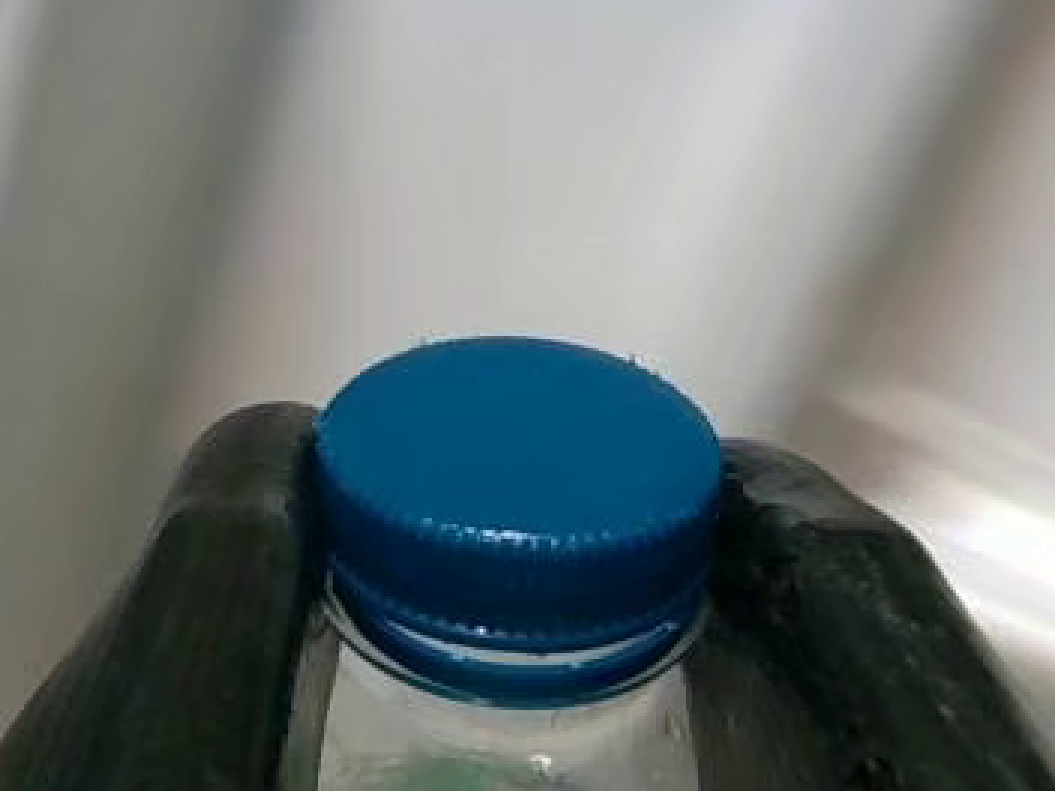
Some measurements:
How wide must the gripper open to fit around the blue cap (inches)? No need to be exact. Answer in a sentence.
The real-world width of the blue cap is close to 1 inch.
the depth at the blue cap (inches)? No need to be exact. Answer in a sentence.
The distance between the camera and the blue cap comes out to 3 inches.
